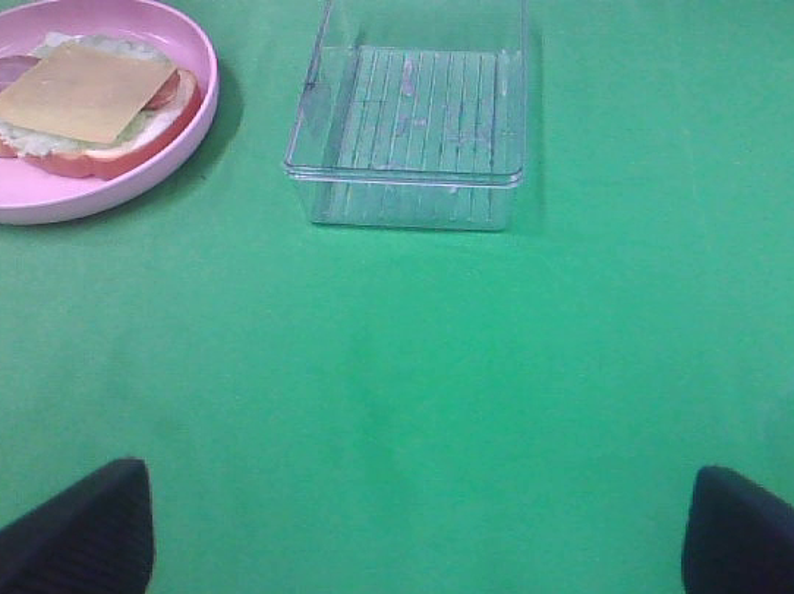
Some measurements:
Counting only the direction the gripper points, the ribbed tray at pixel 407,130 is ahead of the jaw tips by 382 mm.
The vertical component of the ribbed tray at pixel 407,130's offset from the gripper axis, in the wrist image, is 21 mm up.
Looking down the gripper's axis, the fingertips are behind the plate at pixel 101,196 by 321 mm.
